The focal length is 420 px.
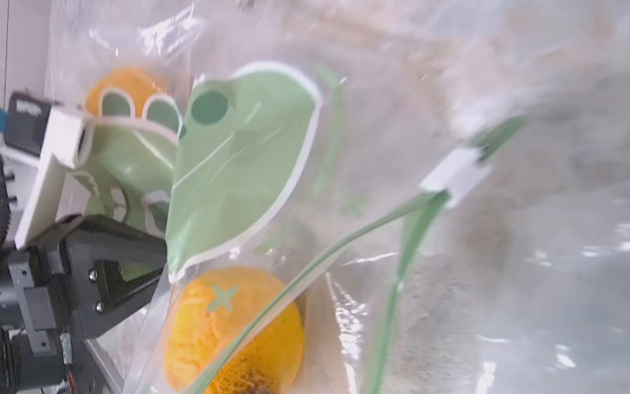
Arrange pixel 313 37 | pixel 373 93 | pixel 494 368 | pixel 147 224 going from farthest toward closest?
pixel 147 224 > pixel 313 37 > pixel 373 93 > pixel 494 368

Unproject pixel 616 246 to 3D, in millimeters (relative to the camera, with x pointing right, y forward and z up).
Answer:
(83, 148, -15)

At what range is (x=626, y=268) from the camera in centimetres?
14.5

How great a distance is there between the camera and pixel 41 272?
21.4 cm

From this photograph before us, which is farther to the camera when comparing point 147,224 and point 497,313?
point 147,224

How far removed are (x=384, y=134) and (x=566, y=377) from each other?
103 mm

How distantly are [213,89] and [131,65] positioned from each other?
0.194 meters

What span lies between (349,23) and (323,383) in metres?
0.159

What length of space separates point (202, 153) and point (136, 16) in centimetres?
22.1

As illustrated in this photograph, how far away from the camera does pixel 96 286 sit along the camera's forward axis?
0.233 metres

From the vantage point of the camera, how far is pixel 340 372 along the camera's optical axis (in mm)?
199

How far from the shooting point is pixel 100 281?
236 mm

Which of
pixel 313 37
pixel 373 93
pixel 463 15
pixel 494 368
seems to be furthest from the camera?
pixel 313 37

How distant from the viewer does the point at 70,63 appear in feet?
1.559

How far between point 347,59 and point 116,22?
0.284 metres

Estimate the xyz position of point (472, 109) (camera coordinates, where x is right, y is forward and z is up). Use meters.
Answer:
(0.053, 0.176, 0.027)

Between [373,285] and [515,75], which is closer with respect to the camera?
[515,75]

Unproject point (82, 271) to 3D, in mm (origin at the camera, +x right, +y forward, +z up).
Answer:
(-142, 227, -42)

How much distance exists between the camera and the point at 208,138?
0.695ft

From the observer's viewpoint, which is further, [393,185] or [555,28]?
[393,185]

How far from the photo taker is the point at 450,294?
0.568ft

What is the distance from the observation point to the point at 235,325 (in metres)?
0.171

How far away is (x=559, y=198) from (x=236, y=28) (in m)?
0.193
